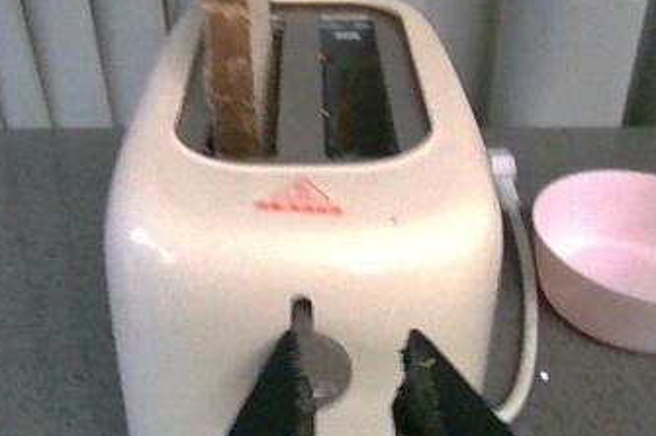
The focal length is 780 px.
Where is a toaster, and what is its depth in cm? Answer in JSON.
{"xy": [357, 235], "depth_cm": 21.1}
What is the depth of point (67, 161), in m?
0.557
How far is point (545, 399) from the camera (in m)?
0.364
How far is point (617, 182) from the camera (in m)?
0.449
